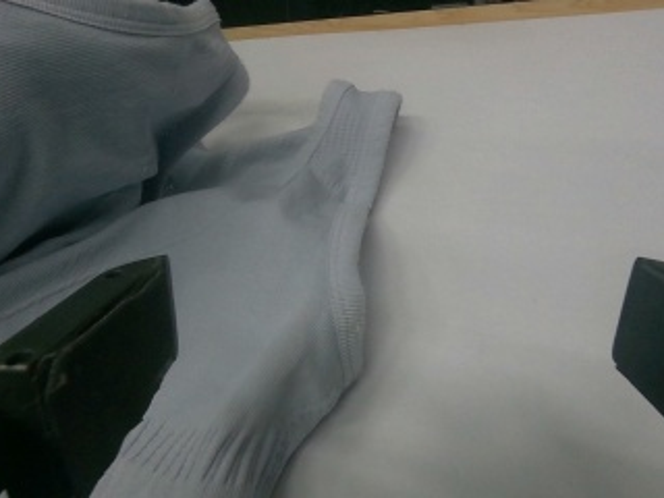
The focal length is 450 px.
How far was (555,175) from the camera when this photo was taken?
0.734ft

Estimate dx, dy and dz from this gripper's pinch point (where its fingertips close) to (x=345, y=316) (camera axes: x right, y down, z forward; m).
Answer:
(-0.008, 0.019, 0.057)

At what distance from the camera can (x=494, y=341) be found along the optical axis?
169mm

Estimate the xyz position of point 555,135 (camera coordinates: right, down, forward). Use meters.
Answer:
(0.124, -0.063, 0.245)

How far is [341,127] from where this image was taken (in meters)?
0.26

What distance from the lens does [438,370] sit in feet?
0.55

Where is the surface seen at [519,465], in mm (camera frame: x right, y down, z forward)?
(59, 68, 138)

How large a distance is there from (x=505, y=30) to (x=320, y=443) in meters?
0.34

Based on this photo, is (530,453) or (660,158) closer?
(530,453)

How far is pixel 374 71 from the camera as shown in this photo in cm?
35.5

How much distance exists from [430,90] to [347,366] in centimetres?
22.1

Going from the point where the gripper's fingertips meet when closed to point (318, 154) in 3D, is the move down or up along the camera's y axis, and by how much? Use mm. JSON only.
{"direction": "up", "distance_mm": 59}

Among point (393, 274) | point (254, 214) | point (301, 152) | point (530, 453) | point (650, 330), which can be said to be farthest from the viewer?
point (301, 152)

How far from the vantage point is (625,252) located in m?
0.18

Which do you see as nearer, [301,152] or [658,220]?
[658,220]

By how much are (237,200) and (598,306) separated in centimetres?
17.6

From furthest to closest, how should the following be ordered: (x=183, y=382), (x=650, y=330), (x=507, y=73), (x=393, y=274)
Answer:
(x=507, y=73), (x=393, y=274), (x=183, y=382), (x=650, y=330)

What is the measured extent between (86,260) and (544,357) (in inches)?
8.79

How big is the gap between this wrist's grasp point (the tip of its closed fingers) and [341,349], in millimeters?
65

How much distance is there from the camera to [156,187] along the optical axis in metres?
0.28

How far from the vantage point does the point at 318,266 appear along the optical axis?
197 millimetres

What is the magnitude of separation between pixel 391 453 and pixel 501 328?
0.206 ft

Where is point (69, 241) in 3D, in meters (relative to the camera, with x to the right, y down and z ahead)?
(-0.141, -0.004, 0.247)

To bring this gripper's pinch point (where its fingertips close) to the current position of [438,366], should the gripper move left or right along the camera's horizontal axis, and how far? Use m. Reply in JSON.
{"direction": "right", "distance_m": 0.027}

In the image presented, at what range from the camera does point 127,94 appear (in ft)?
0.72

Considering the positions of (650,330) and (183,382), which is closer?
(650,330)

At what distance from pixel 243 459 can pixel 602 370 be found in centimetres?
12.6
